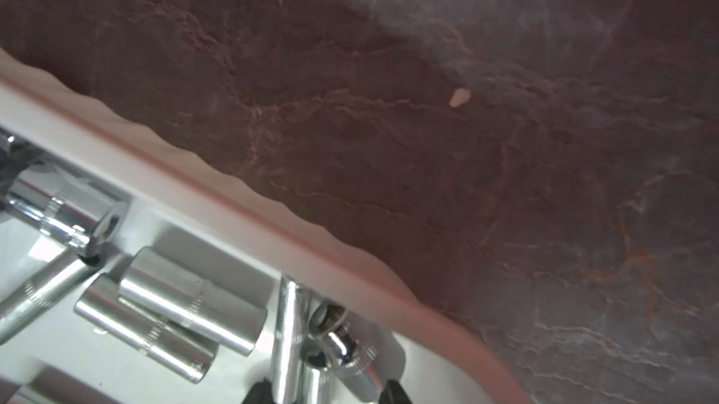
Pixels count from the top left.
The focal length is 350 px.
in the picture, is the short socket at (179, 349) down or up relative to the slim socket at (158, 285)?
Answer: down
camera fixed. does the slim socket at (158, 285) move left or right to get centred horizontally?
Answer: right
